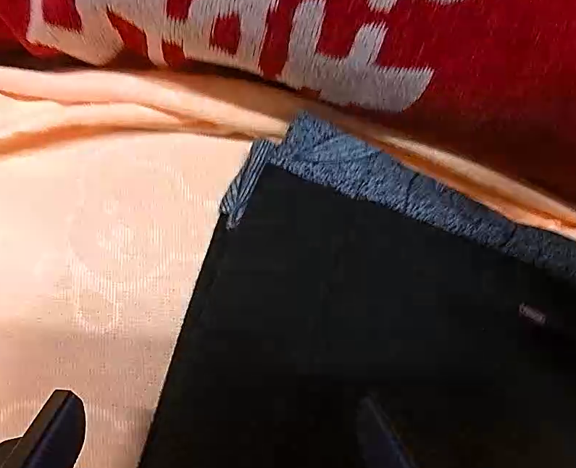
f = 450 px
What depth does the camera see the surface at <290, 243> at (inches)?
8.0
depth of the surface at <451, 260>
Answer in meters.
0.216
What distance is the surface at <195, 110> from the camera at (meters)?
0.226
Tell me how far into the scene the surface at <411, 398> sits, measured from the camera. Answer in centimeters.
18.4
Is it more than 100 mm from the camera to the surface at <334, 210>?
yep
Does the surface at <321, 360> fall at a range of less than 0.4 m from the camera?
yep
